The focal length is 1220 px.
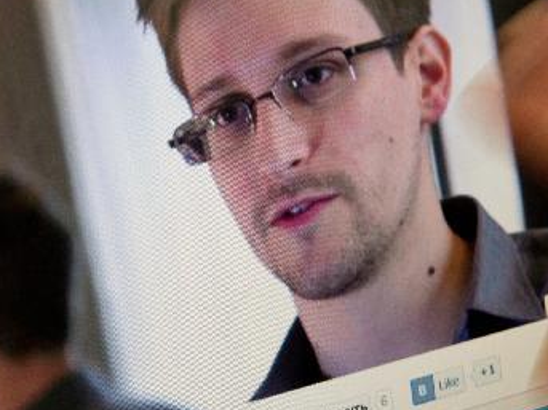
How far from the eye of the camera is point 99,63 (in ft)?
1.39

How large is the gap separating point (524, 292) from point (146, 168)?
0.54 ft

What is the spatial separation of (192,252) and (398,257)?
3.3 inches

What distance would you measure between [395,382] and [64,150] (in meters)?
0.16

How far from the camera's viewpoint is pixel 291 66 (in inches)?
18.0

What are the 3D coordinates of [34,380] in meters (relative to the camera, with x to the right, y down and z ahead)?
(-0.08, 0.06, 0.43)

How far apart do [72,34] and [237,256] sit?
0.10 meters

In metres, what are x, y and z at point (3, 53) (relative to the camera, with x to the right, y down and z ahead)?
(-0.09, -0.05, 0.41)

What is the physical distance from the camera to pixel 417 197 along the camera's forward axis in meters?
0.47

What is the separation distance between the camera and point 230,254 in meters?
0.45

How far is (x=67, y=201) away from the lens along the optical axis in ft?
1.39

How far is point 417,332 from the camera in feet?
1.57

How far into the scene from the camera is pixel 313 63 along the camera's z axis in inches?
18.1

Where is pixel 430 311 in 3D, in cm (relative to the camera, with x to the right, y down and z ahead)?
(6, 4, 48)

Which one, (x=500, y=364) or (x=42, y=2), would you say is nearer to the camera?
(x=42, y=2)

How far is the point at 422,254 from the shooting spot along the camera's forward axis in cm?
48

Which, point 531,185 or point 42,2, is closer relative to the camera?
point 42,2

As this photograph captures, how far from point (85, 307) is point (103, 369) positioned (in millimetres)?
23

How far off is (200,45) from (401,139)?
9 centimetres

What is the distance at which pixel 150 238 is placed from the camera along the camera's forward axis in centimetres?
43
